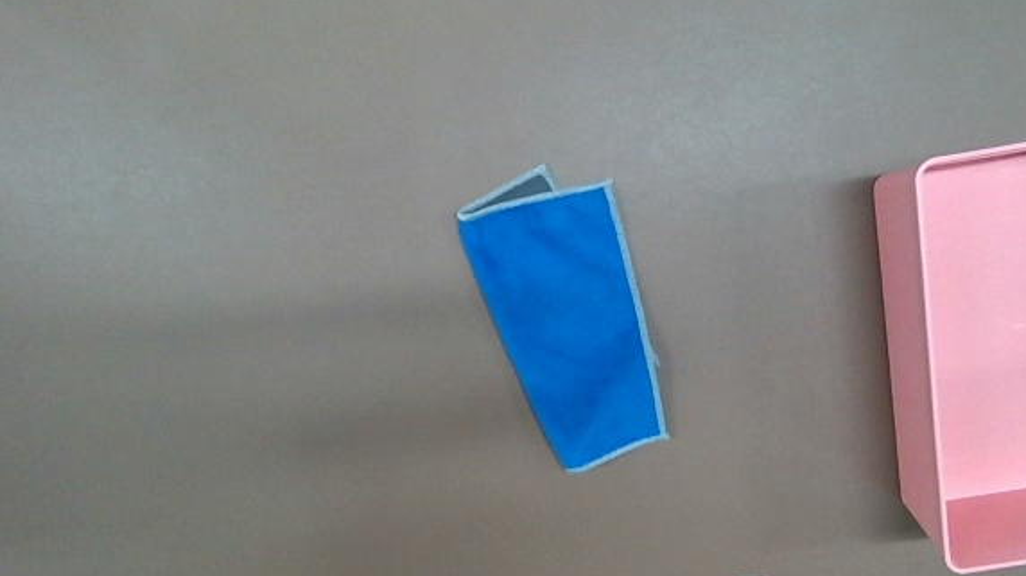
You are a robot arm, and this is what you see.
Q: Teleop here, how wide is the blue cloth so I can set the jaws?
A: 12.5 centimetres.
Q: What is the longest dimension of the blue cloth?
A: 25.5 centimetres.
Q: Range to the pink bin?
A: 58.6 centimetres.
